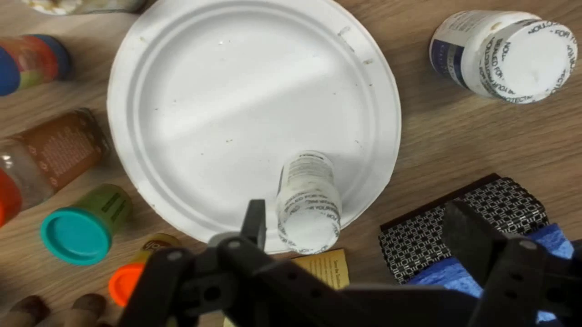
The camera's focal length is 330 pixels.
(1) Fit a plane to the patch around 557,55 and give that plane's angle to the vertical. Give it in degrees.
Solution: 89
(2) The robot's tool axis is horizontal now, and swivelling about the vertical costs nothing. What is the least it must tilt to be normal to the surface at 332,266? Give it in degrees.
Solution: 1
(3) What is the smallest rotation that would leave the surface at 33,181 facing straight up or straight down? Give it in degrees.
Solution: 85
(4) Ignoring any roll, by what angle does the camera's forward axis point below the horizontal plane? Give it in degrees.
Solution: 64
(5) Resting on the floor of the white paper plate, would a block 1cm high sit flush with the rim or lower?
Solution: Yes
